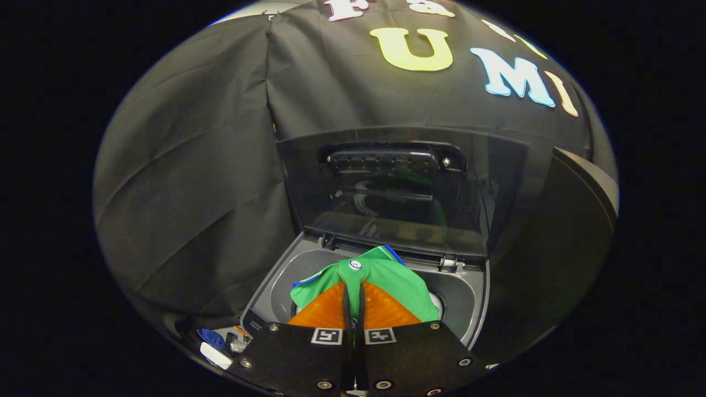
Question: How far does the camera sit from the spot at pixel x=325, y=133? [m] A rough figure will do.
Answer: 0.22 m.

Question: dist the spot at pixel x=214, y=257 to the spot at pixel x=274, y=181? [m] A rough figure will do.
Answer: 0.47 m.

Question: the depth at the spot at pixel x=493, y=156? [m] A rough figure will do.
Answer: 0.16 m.

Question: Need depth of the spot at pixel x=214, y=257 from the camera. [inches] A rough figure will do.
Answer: 21 in.

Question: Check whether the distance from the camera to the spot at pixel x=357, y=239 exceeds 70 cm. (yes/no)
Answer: No.

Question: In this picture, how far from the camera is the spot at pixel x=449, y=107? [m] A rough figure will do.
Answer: 0.52 m.

